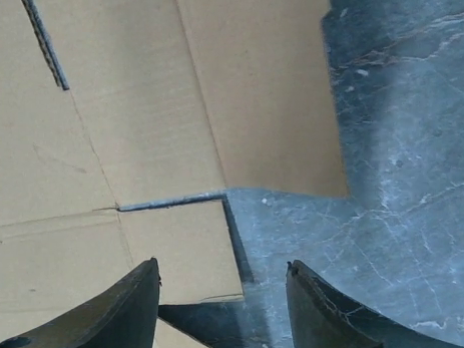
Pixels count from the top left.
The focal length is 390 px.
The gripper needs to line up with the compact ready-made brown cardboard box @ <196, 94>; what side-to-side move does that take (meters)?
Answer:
Left: 0.010 m.
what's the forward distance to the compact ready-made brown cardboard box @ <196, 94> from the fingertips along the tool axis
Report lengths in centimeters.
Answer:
Approx. 6.6 cm.
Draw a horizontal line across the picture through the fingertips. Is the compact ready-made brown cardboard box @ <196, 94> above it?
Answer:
Yes.
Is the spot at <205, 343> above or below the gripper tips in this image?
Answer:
Below.
